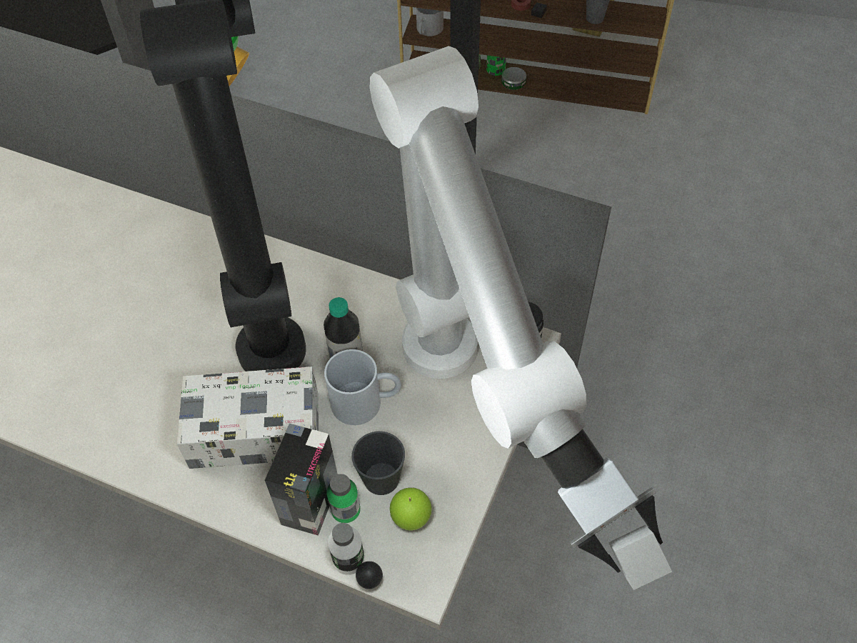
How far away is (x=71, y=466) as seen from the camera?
1508 mm

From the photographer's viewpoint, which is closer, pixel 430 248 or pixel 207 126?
pixel 207 126

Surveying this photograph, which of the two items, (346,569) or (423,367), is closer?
(346,569)

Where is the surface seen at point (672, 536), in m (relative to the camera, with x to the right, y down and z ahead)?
(0.599, 0.527, 2.301)

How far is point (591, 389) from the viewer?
254.3 centimetres

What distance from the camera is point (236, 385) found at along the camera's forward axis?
1.490 m

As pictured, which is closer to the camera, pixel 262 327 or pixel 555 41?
pixel 262 327

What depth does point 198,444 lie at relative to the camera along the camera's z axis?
143.6 cm

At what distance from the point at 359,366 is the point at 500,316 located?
0.461 metres

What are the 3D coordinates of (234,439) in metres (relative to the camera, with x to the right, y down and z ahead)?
(-0.297, 0.180, 1.435)

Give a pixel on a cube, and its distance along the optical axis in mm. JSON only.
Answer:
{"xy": [640, 556], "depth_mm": 1126}

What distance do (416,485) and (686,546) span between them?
1.075 metres

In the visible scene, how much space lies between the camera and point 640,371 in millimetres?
2574

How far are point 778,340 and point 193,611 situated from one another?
171.0cm

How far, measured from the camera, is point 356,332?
1512 millimetres

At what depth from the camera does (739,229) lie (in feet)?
9.374

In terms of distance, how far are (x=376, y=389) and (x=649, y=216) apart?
5.400ft

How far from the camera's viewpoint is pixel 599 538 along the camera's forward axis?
2301 millimetres
